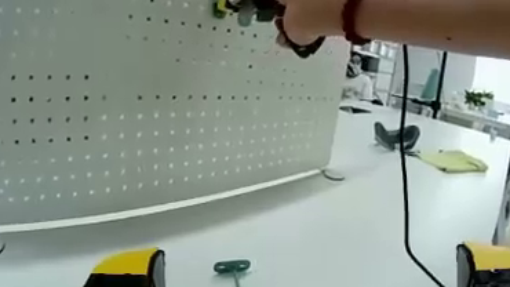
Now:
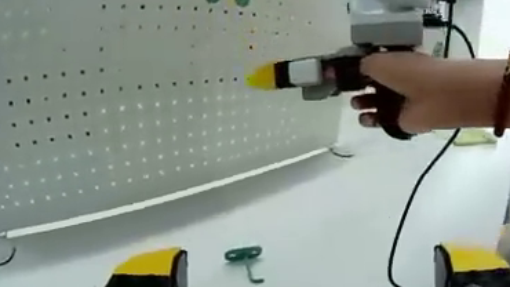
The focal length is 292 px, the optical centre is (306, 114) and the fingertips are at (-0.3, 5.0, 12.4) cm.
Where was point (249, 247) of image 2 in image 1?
[238, 261]
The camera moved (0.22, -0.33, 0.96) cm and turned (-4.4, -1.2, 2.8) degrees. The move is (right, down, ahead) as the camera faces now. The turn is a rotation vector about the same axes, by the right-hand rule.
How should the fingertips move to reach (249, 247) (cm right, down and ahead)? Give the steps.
In image 1: (238, 261)
Lens distortion: too large to triangulate
Depth ≈ 30.5 cm
Right of the camera ≈ -6.5 cm
Down from the camera ≈ 15.2 cm
Offset = (right, down, depth) - fingertips = (-6.5, 15.2, 30.5) - (-0.3, 5.0, 12.4) = (-6.2, 10.2, 18.1) cm
Between the fingers? no
